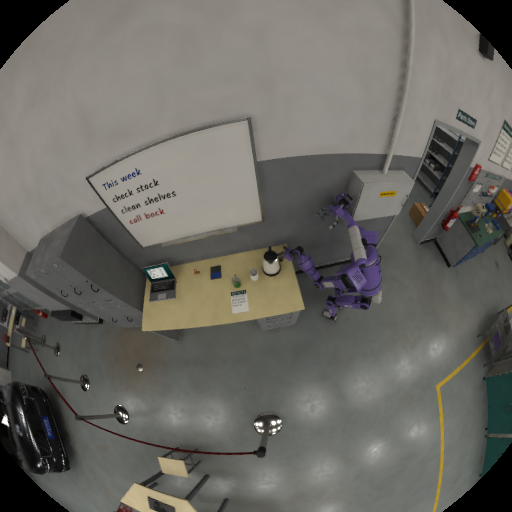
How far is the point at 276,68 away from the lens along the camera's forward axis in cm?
64.0

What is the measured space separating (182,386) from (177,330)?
764 millimetres

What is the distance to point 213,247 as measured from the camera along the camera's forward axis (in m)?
1.826

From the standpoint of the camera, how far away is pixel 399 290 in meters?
2.205

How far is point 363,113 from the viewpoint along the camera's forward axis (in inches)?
33.80

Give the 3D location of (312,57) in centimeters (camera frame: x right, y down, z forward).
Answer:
(29.7, -104.3, 57.8)

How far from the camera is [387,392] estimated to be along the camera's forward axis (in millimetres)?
1518

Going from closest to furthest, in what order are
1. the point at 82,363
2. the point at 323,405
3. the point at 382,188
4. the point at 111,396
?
the point at 382,188 < the point at 323,405 < the point at 111,396 < the point at 82,363

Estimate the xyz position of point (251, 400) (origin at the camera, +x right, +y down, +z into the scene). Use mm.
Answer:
(-52, 1661, 1758)

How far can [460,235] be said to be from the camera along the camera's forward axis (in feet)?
5.945

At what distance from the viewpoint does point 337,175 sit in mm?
1298

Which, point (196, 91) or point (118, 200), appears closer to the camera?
point (196, 91)

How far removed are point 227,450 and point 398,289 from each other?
3.125 metres

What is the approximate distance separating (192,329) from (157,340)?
1.902 feet

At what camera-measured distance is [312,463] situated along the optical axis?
1.185m

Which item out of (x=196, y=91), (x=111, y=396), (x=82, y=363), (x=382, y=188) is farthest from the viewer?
(x=82, y=363)

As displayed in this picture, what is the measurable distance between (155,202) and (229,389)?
210.4cm

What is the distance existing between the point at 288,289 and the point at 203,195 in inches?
41.91

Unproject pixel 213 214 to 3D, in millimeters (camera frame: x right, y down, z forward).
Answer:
(-336, -328, 1459)

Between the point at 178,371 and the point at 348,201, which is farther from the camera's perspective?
the point at 178,371

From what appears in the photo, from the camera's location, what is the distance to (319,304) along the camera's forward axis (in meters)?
2.304

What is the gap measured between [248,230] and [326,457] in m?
2.761

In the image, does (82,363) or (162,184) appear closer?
(162,184)
